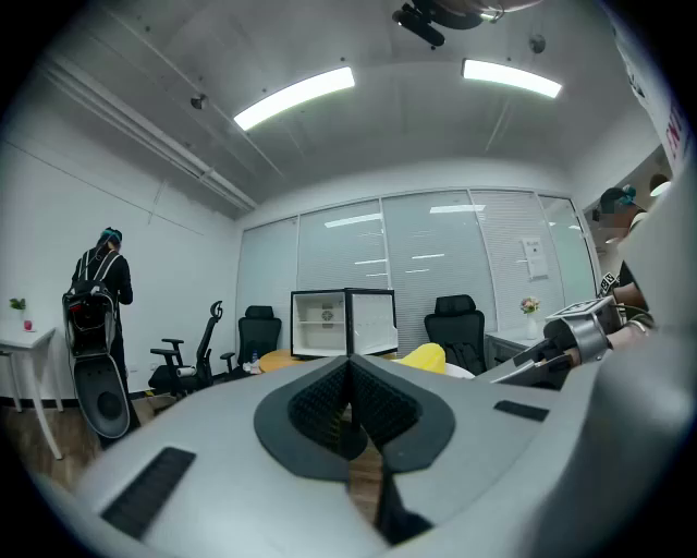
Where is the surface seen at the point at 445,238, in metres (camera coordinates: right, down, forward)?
(1.050, -0.411, 1.591)

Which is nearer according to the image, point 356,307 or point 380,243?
point 356,307

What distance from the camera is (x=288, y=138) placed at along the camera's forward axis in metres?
2.04

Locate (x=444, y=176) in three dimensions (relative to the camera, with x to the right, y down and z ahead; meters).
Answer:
(1.229, -1.278, 1.723)

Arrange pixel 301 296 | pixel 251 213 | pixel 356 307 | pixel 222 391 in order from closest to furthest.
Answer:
pixel 222 391
pixel 356 307
pixel 301 296
pixel 251 213

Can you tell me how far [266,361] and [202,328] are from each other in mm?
1539

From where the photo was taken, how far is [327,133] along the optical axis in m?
2.07

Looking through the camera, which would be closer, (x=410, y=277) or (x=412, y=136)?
(x=410, y=277)

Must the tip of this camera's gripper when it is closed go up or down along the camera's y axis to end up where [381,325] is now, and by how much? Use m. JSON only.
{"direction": "down", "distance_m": 0.278}

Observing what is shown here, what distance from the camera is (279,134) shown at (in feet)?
6.32

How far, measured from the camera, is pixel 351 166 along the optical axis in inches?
83.14

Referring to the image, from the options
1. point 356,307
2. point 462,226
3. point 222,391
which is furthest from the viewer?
point 462,226

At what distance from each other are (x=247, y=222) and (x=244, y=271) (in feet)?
2.83

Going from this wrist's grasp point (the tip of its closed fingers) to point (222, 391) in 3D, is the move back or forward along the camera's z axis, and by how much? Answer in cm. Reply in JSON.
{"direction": "back", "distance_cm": 5.6}

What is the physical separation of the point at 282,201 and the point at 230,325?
2047 mm

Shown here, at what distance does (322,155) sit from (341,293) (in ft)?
8.07

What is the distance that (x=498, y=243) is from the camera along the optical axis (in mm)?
1424

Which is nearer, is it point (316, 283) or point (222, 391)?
point (222, 391)

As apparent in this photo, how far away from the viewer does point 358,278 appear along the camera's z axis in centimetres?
174.8

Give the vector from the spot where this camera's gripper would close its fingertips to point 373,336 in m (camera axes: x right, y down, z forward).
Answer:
(0.151, 0.333, 0.905)

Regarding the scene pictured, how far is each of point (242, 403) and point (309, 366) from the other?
4.5 cm

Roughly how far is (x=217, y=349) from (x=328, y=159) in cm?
324.6

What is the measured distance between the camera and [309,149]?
7.599 ft

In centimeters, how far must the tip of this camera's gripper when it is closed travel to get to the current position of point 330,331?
117.0

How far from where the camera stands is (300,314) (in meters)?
1.17

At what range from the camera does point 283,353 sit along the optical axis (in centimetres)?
116.4

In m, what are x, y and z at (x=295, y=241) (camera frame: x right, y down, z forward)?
(-0.690, -0.459, 2.075)
